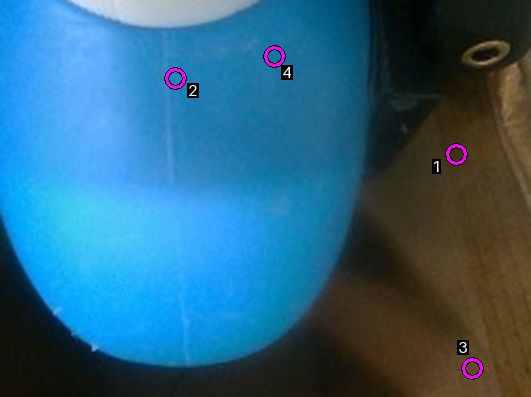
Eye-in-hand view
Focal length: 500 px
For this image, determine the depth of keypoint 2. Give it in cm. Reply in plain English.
The estimated depth of keypoint 2 from the camera is 6.6 cm.
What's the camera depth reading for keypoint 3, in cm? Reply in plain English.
From where the picture was taken, keypoint 3 is about 8.8 cm away.
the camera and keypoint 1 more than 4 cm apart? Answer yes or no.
Yes.
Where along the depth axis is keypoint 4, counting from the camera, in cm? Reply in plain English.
Keypoint 4 appears at a camera distance of 6.9 cm.
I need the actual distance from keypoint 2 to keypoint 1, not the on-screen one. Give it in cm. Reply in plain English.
A string stretched from keypoint 2 to keypoint 1 would measure 4.3 cm.
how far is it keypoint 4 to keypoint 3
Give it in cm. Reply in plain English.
Between keypoint 4 and keypoint 3, the distance is 6.3 cm.
